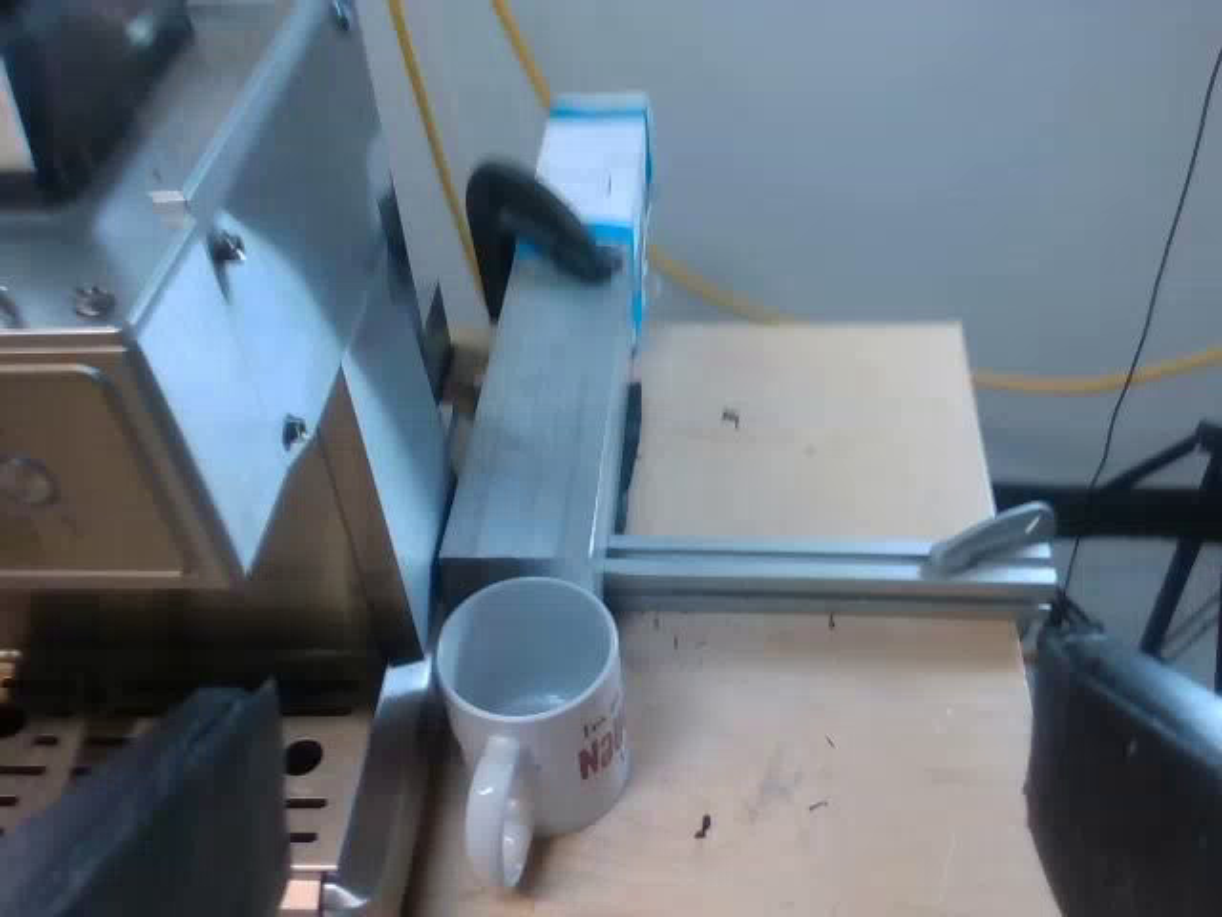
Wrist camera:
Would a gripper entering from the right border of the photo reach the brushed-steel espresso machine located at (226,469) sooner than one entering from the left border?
no
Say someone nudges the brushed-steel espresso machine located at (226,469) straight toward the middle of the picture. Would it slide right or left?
right
